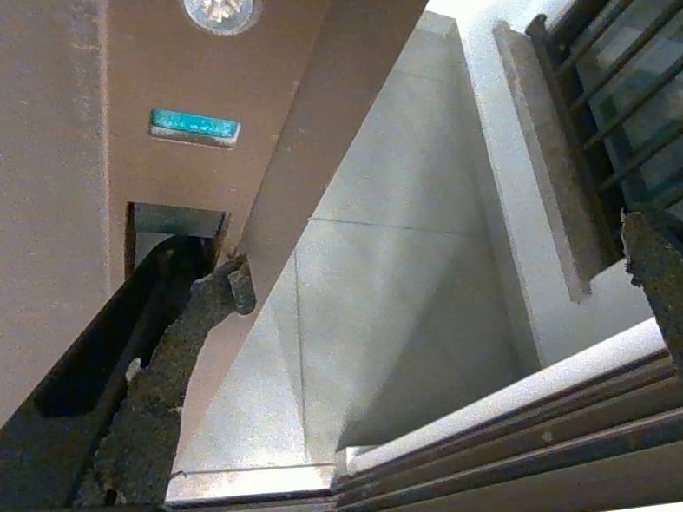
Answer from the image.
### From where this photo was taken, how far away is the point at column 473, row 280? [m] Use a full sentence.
The range from the camera to the point at column 473, row 280 is 1.4 meters.

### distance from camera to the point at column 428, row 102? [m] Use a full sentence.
The point at column 428, row 102 sits 1.6 meters from the camera.

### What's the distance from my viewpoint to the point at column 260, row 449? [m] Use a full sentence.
The distance between the camera and the point at column 260, row 449 comes out to 1.1 meters.

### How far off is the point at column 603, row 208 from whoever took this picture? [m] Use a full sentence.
The point at column 603, row 208 has a depth from the camera of 1.2 meters.

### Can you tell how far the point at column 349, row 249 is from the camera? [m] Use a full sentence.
The distance between the camera and the point at column 349, row 249 comes out to 1.4 meters.

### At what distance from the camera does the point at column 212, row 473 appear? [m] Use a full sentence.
The depth of the point at column 212, row 473 is 1.1 meters.

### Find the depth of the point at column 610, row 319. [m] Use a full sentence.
Along the camera's viewing axis, the point at column 610, row 319 is 1.1 meters out.

